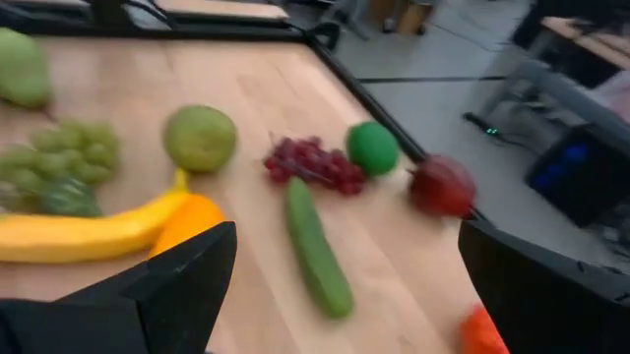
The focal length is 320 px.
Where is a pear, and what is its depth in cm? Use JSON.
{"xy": [25, 78], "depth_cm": 34.4}
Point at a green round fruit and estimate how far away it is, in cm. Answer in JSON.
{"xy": [372, 148], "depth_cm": 42.0}
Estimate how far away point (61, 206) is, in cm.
26.9
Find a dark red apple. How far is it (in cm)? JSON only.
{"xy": [443, 191], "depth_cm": 39.4}
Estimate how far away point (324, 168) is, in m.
0.390
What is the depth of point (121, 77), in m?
0.448
